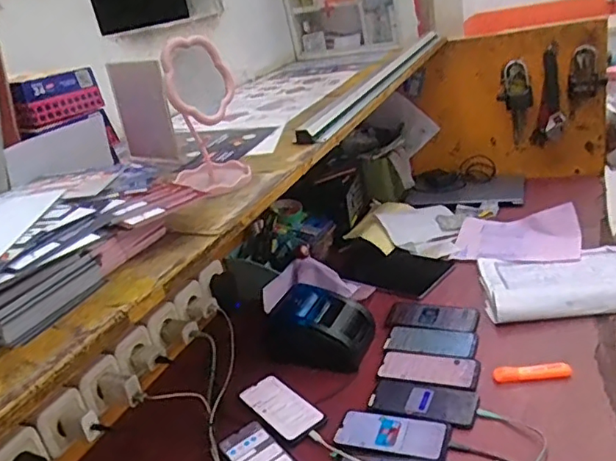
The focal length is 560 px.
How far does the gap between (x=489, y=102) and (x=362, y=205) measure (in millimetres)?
506

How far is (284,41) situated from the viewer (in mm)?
1671

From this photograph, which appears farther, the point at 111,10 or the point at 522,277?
the point at 111,10

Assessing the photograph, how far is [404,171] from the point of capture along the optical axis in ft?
5.59

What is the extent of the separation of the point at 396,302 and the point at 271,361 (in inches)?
12.13

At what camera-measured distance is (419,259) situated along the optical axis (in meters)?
1.36

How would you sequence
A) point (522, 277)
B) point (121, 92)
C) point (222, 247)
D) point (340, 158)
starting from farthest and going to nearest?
1. point (340, 158)
2. point (522, 277)
3. point (121, 92)
4. point (222, 247)

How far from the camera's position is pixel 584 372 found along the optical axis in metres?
0.91

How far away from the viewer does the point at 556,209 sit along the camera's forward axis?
1348 mm

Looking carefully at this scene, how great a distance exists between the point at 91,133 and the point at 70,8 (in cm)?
37.6

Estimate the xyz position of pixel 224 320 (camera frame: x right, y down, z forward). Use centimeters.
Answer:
(-16.0, 17.3, 107.7)

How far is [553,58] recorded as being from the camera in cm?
154.1

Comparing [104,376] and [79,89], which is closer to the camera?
[79,89]

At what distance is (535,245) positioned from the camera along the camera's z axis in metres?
1.32

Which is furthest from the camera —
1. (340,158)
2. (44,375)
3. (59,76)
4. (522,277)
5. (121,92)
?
(340,158)

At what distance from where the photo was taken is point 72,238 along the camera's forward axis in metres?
0.46

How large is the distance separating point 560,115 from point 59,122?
4.492 ft

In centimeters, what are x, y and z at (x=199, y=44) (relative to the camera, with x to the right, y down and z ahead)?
(-13.2, -22.7, 68.2)

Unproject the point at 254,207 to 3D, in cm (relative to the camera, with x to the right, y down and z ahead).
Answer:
(-6.2, -2.7, 65.1)

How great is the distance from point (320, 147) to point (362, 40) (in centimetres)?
93.0

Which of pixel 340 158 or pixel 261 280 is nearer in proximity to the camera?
pixel 261 280

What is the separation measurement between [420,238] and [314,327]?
1.712ft

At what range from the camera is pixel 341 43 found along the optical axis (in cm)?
166.7
